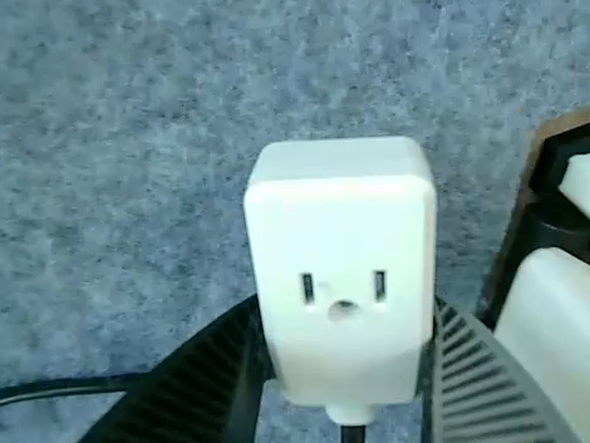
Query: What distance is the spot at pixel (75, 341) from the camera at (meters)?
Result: 0.164 m
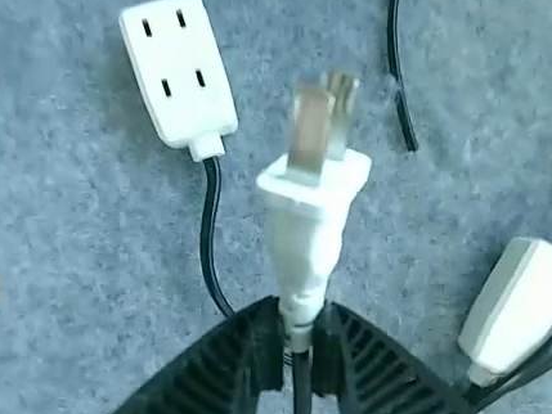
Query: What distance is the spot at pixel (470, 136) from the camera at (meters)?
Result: 0.226 m
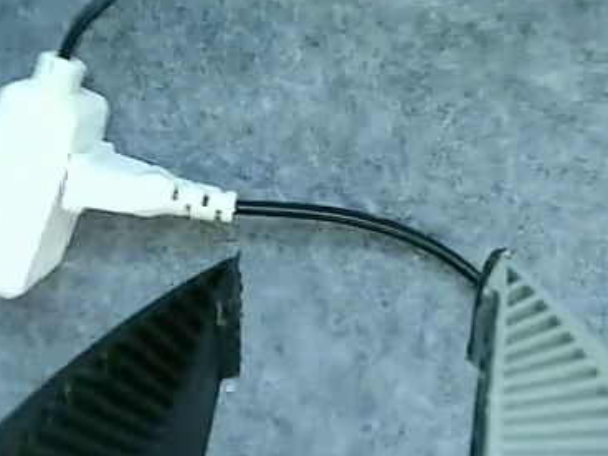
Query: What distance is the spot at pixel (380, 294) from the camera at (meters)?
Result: 0.203 m
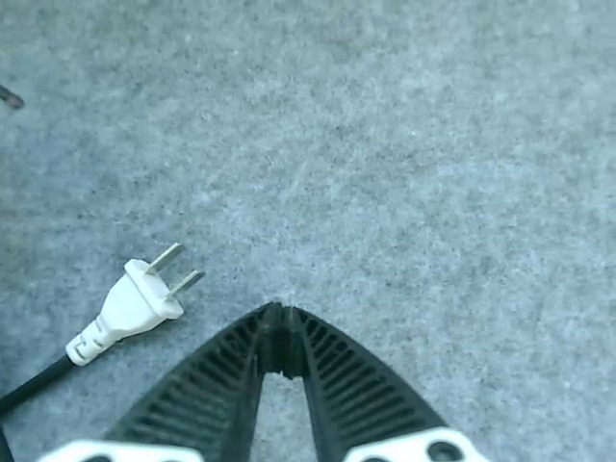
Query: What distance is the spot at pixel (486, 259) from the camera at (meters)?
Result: 0.158 m
